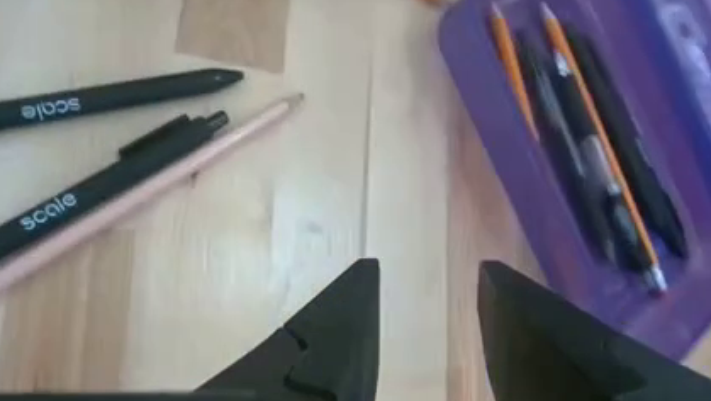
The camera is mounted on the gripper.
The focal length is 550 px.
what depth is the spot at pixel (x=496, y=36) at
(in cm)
about 29.9 centimetres
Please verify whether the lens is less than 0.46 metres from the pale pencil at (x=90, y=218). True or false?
true
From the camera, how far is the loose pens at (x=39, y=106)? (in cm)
about 19.5 centimetres
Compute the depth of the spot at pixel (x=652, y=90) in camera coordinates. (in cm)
about 33.2 centimetres
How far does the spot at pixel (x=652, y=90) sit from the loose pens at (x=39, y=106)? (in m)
about 0.328 metres
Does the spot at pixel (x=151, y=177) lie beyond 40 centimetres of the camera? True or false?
false
